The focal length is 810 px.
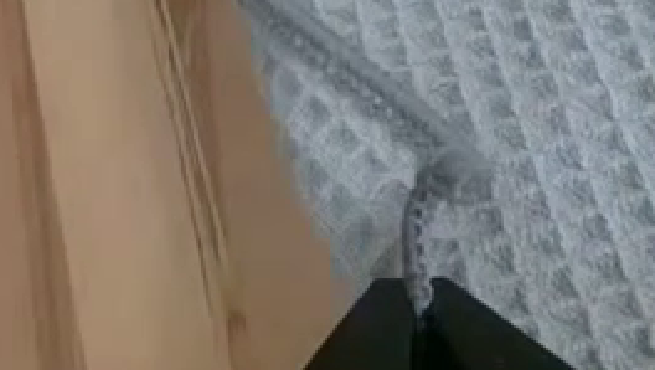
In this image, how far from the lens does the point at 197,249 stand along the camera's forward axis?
0.181 meters

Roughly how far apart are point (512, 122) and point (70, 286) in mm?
114

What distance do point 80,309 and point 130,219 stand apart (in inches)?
0.98

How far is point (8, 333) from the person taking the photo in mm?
206

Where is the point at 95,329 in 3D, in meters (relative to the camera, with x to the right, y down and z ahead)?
(-0.054, 0.034, 0.192)

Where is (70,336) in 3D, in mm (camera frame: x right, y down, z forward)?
(-61, 36, 195)

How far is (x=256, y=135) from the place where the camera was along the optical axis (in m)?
0.179

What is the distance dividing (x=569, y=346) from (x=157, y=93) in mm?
112

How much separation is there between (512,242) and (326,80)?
53 mm

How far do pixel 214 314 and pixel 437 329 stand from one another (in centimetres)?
9.6

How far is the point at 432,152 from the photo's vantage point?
0.154 m

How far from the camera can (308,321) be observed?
0.165m

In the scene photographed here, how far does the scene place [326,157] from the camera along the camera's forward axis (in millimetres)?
164

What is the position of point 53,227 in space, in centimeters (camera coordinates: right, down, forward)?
(-6.9, 1.1, 20.5)

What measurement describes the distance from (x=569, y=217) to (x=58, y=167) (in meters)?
0.129

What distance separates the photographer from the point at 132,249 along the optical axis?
190 millimetres

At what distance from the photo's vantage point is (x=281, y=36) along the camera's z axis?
0.588ft

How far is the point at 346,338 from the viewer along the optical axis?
0.277 ft

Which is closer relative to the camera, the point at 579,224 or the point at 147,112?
the point at 579,224
